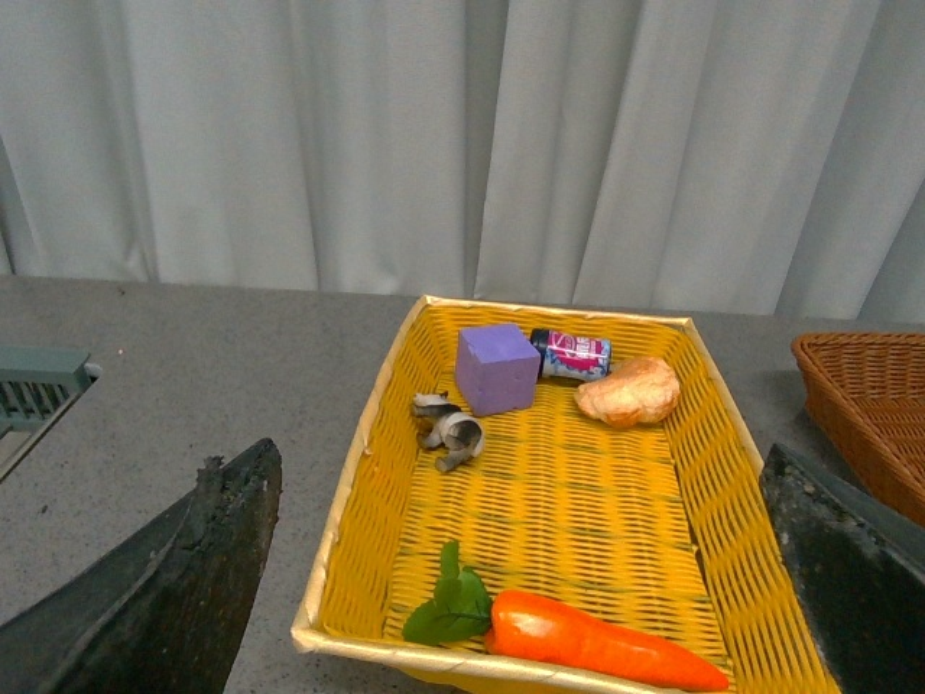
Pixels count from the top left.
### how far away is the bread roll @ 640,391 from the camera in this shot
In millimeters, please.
494 millimeters

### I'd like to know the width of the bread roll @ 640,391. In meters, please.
0.053 meters

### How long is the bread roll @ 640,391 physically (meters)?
0.081 meters

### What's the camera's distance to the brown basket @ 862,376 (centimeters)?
57.6 centimeters

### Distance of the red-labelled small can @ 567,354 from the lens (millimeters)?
551 millimeters

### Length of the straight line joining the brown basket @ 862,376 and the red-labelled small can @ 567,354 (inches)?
12.0 inches

